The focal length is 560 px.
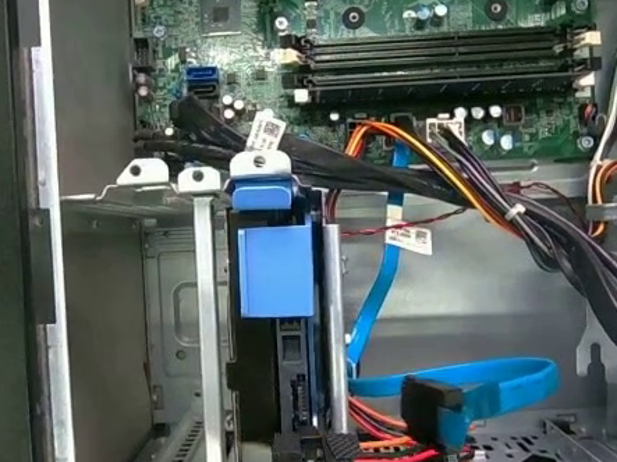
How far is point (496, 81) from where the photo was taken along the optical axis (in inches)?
11.02

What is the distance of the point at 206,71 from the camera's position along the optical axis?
11.66 inches

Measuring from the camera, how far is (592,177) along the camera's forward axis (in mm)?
289

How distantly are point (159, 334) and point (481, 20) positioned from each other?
247mm

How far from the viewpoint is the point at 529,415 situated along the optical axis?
317 mm

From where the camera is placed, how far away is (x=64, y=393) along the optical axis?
14.8cm

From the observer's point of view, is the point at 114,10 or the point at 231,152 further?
the point at 114,10

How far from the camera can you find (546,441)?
295 mm

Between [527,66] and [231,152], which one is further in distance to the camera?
[527,66]

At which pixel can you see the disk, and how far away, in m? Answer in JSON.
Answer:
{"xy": [277, 270], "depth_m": 0.159}

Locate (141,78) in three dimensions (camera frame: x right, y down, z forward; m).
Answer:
(-0.089, -0.081, 0.291)

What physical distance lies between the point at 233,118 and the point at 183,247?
78 mm

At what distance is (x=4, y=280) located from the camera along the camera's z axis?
0.465ft

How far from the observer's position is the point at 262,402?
16.3 cm

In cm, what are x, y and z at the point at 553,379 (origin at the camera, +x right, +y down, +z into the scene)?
(7.9, 4.8, 18.0)

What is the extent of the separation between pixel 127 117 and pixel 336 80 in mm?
109

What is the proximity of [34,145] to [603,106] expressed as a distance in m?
0.285

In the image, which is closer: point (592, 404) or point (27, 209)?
point (27, 209)
